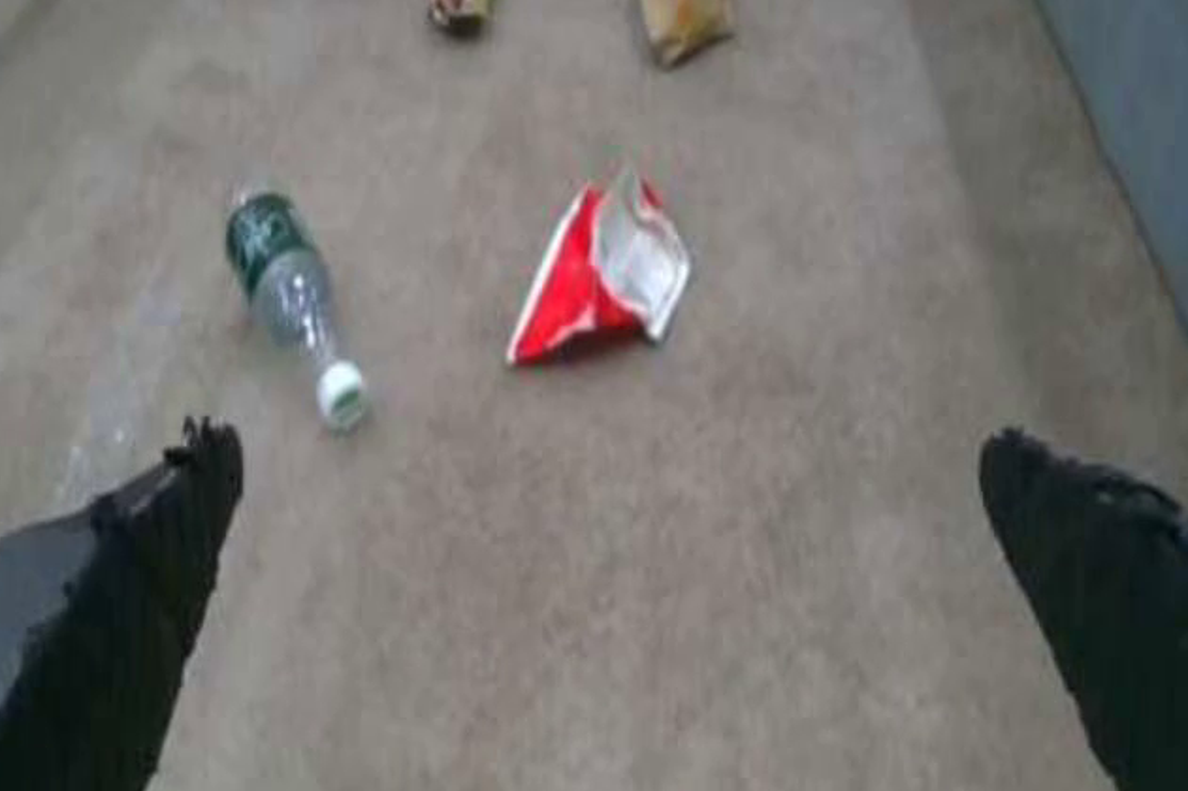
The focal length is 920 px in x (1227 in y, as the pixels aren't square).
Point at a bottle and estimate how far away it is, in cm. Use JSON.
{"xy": [281, 270], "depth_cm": 62.4}
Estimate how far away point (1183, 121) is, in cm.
58.8
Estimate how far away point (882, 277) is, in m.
0.650
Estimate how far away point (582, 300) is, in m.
0.620
